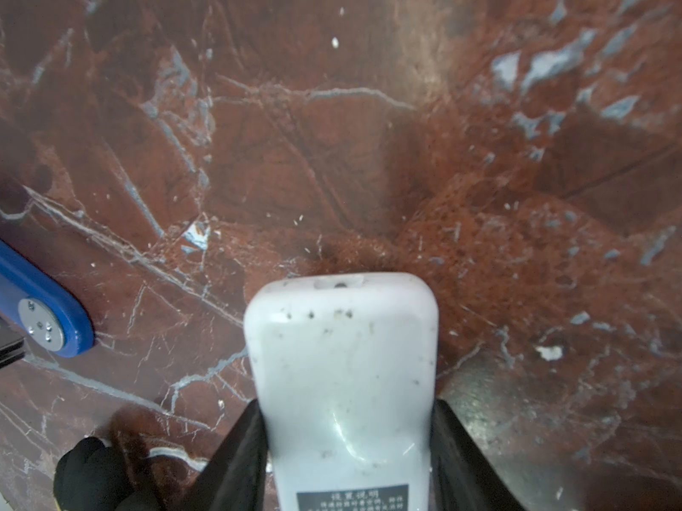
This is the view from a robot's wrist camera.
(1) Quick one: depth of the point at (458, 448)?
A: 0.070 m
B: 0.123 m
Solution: A
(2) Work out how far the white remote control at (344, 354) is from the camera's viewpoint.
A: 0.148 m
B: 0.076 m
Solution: B
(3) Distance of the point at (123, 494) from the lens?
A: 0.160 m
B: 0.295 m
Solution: A
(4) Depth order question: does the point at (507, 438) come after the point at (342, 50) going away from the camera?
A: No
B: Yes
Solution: B
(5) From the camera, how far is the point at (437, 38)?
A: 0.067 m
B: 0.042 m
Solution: A
